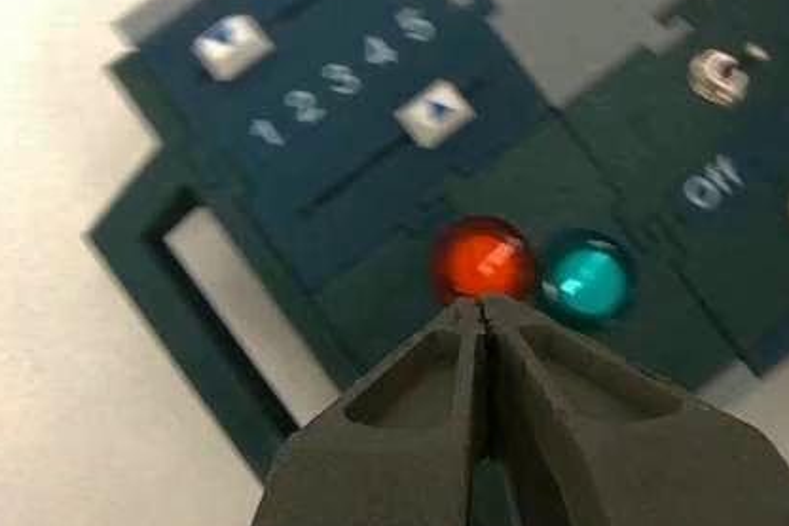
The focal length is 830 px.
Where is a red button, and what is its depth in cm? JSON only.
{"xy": [482, 261], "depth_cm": 25.6}
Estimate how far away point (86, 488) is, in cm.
30.3
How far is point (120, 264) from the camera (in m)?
0.263
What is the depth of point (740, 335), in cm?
26.4
